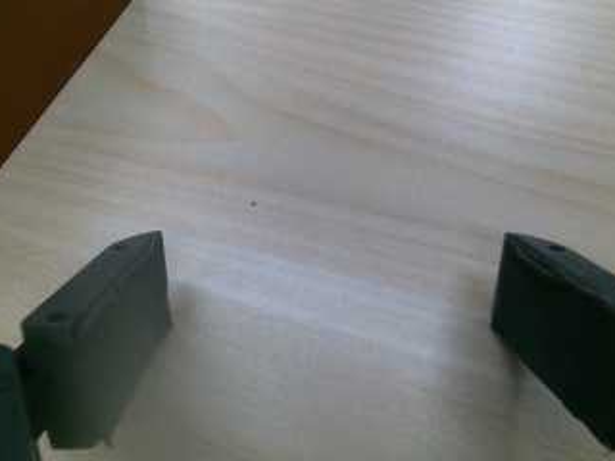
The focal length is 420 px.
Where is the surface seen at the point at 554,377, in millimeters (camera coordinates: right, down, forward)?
(45, 27, 78)

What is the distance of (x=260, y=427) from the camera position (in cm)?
9.7

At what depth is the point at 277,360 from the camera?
4.10 inches

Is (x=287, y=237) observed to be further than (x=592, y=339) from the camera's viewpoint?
Yes

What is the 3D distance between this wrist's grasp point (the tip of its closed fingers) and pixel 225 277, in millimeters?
29

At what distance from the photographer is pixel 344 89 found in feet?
0.48

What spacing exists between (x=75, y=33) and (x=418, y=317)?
151 mm

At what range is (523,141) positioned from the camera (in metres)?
0.14

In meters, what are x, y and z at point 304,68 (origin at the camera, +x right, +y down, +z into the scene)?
(-0.001, -0.058, 0.149)

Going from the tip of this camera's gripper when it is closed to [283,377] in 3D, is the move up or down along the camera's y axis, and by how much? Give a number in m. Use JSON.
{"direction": "down", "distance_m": 0.030}

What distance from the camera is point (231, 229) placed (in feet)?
0.40

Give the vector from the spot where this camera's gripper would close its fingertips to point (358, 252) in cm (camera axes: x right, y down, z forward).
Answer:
(0.9, 0.0, 0.5)

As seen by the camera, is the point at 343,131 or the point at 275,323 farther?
the point at 343,131

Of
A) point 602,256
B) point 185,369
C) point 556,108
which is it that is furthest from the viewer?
point 556,108

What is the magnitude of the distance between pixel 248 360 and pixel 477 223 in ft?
0.25

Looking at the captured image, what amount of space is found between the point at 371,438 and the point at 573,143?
0.11 meters

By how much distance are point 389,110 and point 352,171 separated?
0.093 ft

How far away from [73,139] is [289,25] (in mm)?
88

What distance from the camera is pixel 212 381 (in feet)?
0.33

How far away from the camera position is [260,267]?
0.378ft

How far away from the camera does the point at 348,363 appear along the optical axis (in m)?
0.10

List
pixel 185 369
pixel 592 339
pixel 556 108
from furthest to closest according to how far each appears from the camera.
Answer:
pixel 556 108 > pixel 185 369 > pixel 592 339

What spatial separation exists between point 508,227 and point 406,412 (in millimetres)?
60

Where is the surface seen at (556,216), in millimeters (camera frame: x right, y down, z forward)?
(73, -4, 125)

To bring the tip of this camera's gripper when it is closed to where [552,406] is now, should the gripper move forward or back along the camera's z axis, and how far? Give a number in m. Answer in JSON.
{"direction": "back", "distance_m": 0.021}

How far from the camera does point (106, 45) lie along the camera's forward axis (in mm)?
153
